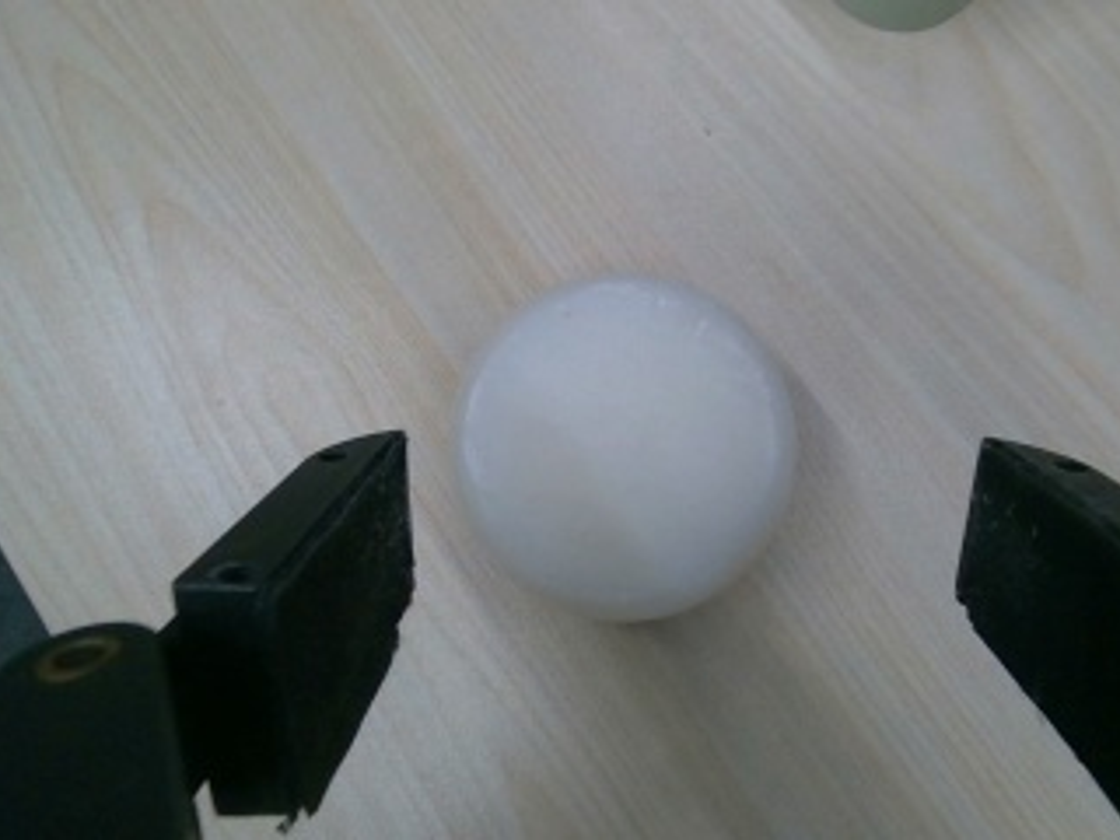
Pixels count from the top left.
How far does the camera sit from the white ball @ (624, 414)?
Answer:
0.137 m
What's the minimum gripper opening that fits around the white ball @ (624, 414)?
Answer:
0.061 m
